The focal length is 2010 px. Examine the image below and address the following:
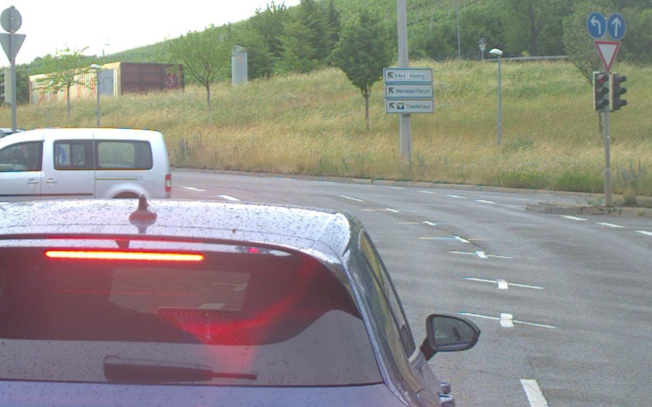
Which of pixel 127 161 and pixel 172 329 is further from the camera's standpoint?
pixel 127 161

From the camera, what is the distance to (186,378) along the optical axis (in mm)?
4836

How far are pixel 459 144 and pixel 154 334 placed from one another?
241 feet

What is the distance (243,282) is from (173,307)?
0.20 m

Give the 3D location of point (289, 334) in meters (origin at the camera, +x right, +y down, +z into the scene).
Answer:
(-0.09, 0.32, 4.88)

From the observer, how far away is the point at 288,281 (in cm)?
500

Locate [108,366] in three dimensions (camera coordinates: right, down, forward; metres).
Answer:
(-0.52, 0.39, 4.80)

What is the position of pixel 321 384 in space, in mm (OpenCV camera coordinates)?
(-11, 429, 4789)

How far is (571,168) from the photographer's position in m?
60.8

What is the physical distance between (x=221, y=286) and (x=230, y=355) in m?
0.24

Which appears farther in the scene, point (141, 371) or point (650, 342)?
point (650, 342)

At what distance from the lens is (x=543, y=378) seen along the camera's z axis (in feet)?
51.9

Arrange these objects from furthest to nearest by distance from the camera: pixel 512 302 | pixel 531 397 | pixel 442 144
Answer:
pixel 442 144, pixel 512 302, pixel 531 397

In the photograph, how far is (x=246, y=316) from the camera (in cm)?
484

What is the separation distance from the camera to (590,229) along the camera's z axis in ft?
123

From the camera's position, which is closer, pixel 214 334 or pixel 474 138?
pixel 214 334

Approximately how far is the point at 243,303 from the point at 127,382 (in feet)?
1.14

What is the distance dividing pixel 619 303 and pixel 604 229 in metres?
14.1

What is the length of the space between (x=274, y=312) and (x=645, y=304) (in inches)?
734

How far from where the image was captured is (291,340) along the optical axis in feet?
16.0

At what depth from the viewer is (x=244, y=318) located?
194 inches

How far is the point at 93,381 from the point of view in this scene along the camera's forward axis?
4.76 m

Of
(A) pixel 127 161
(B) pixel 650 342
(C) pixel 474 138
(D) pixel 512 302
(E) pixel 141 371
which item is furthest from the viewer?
(C) pixel 474 138
